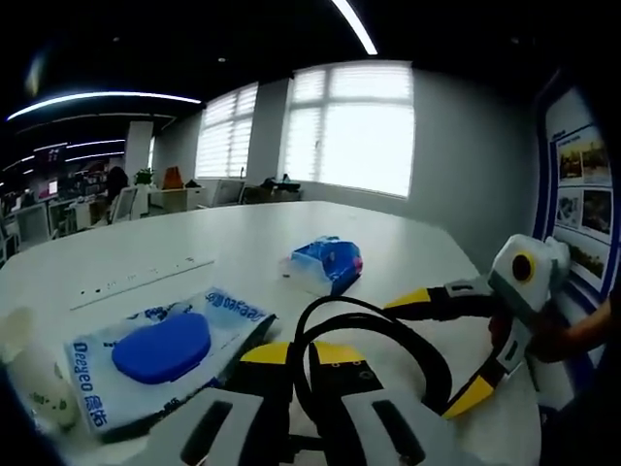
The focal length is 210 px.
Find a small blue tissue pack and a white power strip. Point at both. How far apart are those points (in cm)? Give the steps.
Small blue tissue pack: pixel (324, 267), depth: about 30.1 cm
White power strip: pixel (134, 281), depth: about 24.7 cm
Gap across the image: about 31.4 cm
Depth gap = 30.1 - 24.7 = 5.4 cm
Total distance = sqrt(gap across the image^2 + depth gap^2) = sqrt(31.4^2 + 5.4^2) = 31.9 cm
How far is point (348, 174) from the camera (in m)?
2.25
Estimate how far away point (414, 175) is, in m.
1.83
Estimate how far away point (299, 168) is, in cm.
255.1
